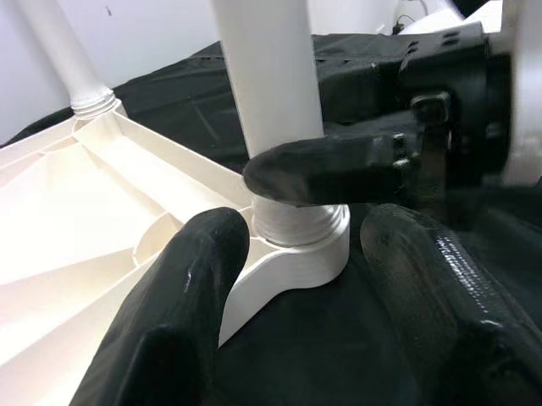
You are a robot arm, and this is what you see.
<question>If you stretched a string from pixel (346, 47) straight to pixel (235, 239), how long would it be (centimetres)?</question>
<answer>48.7 centimetres</answer>
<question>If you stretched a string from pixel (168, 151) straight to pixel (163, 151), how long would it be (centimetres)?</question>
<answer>1.1 centimetres</answer>
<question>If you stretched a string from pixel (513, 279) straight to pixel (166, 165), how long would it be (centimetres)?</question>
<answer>25.6 centimetres</answer>
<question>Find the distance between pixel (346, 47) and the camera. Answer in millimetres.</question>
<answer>501 millimetres</answer>
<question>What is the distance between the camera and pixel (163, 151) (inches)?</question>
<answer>11.6 inches</answer>
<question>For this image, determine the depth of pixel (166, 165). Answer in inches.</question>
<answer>11.7 inches</answer>
